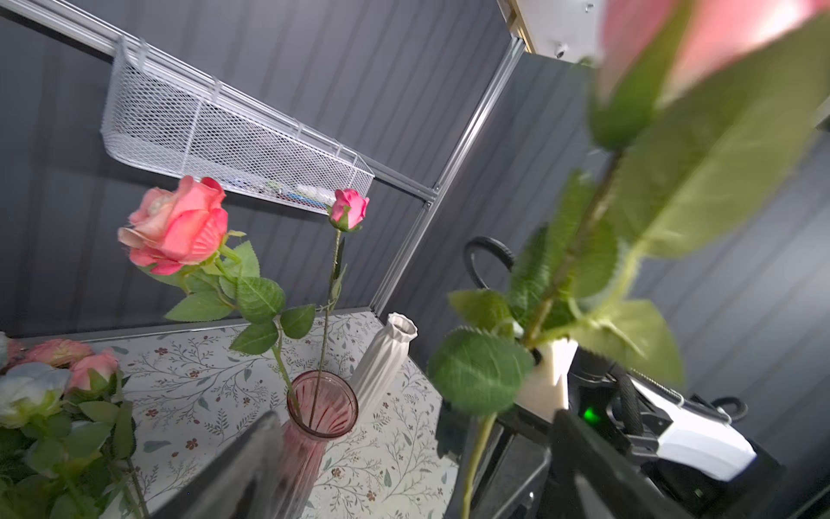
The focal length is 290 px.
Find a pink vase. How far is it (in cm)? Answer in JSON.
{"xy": [307, 440], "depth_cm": 36.5}
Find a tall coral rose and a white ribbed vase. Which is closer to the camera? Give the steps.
Tall coral rose: at (177, 231), depth ~ 20.3 cm
White ribbed vase: at (384, 355), depth ~ 59.3 cm
Depths: 20.3 < 59.3
Closer to the camera: tall coral rose
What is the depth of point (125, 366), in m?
0.501
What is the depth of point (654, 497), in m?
0.061
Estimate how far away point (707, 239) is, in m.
0.078
